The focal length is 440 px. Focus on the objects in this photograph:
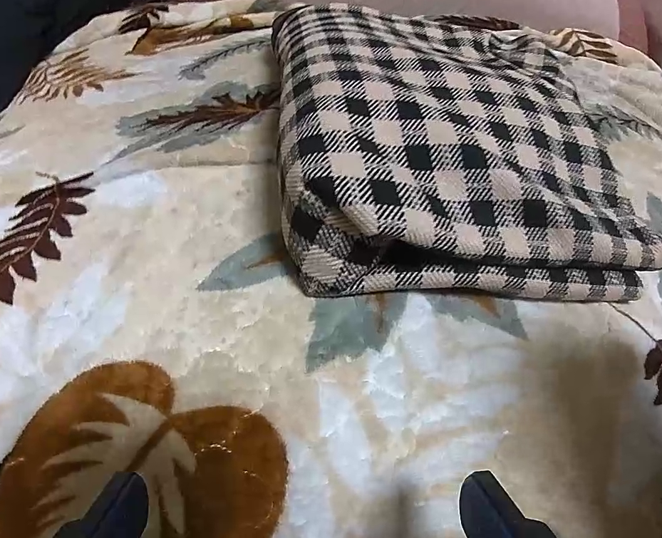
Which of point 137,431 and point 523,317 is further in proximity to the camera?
point 523,317

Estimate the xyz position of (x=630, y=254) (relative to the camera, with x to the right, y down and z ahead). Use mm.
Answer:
(163, -16, 201)

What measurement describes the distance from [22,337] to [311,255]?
147 mm

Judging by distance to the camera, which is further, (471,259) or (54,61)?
(54,61)

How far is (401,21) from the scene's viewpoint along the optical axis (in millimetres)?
346

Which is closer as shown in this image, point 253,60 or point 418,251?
point 418,251

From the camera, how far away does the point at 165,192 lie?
0.829 ft

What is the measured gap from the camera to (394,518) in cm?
13.5

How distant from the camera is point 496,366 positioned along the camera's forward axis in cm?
18.2

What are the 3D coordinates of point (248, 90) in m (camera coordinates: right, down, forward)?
(-0.069, -0.161, 0.365)

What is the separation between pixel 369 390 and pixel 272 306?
0.193 feet

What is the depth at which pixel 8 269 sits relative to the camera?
20.6 centimetres

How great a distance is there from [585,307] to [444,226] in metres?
0.099

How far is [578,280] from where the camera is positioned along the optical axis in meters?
0.207

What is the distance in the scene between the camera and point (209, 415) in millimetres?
158

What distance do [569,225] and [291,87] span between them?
16.5cm

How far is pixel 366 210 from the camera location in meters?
0.173

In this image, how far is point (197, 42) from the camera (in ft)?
1.631

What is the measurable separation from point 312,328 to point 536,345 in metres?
0.106

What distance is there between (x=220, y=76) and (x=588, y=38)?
0.582m

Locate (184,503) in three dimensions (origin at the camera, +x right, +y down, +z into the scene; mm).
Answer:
(-52, 81, 132)

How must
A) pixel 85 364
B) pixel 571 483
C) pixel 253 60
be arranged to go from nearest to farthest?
pixel 571 483
pixel 85 364
pixel 253 60

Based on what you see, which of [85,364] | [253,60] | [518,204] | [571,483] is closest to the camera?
[571,483]
